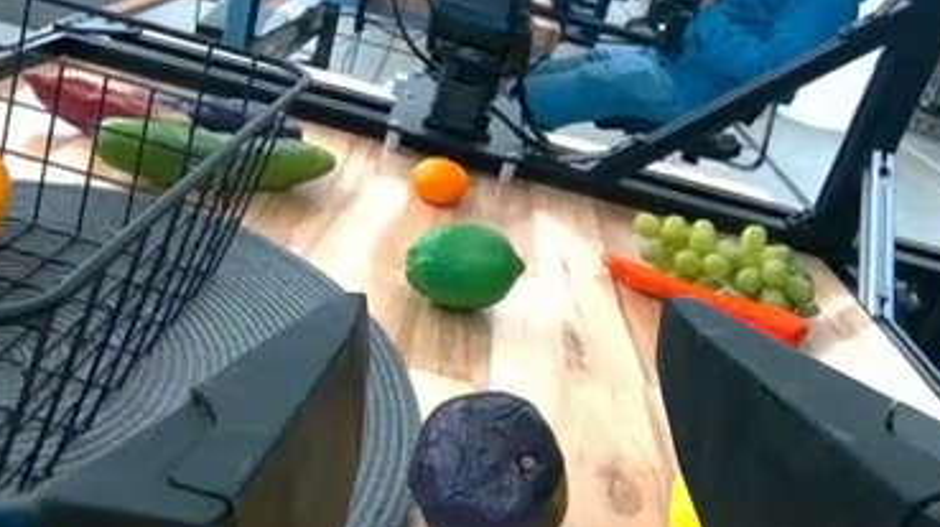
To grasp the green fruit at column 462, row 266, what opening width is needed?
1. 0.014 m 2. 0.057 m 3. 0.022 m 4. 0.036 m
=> 2
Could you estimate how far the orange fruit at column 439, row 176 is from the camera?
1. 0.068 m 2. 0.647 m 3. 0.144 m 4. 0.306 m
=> 2
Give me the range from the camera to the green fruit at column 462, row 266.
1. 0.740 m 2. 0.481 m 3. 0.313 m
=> 2
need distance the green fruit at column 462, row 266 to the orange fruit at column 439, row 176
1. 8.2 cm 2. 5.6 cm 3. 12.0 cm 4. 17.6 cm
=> 4
